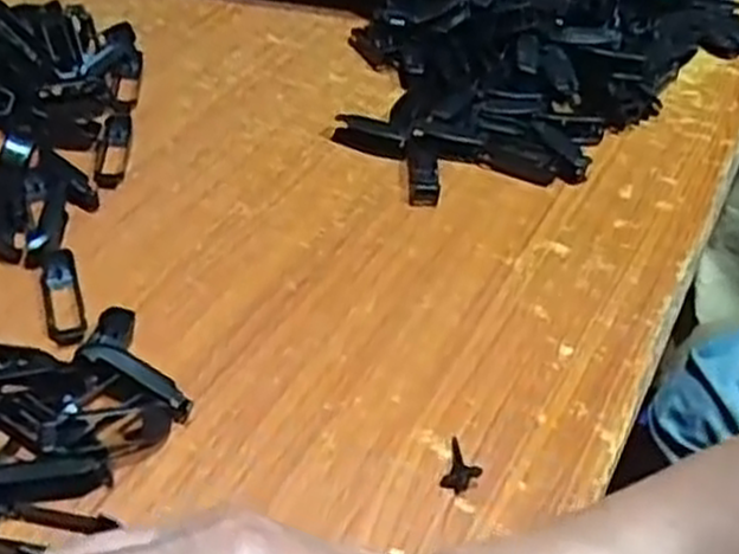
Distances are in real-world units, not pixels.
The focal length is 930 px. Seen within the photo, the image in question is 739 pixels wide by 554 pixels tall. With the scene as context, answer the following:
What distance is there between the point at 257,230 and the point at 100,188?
94mm

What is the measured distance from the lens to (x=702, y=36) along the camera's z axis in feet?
2.25

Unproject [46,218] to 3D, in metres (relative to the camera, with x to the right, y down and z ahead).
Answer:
(-0.176, -0.032, 0.504)

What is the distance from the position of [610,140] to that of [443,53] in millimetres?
122

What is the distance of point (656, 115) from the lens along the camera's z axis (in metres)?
0.61

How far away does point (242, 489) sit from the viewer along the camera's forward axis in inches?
15.71

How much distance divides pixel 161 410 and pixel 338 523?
0.299 ft

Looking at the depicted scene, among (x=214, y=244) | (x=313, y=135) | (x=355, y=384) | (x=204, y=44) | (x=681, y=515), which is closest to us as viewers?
(x=681, y=515)

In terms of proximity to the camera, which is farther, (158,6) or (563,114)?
(158,6)

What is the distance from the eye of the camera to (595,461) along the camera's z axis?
0.42 metres

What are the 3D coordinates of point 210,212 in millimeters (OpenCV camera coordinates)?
(-90, -36, 521)

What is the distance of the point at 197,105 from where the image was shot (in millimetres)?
589

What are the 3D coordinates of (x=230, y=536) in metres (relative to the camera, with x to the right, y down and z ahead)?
(-0.035, 0.066, 0.240)

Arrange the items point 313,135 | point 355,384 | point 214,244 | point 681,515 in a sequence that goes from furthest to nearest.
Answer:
point 313,135 > point 214,244 > point 355,384 > point 681,515

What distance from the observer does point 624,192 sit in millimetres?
561

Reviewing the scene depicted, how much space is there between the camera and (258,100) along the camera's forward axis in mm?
600

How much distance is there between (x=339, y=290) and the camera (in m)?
0.48

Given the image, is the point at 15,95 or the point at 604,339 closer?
the point at 604,339

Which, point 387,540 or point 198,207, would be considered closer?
point 387,540

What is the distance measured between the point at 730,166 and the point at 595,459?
10.00 inches

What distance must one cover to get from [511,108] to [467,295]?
0.15 meters

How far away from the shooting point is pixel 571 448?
429 mm

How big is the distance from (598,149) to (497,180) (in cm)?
7.3
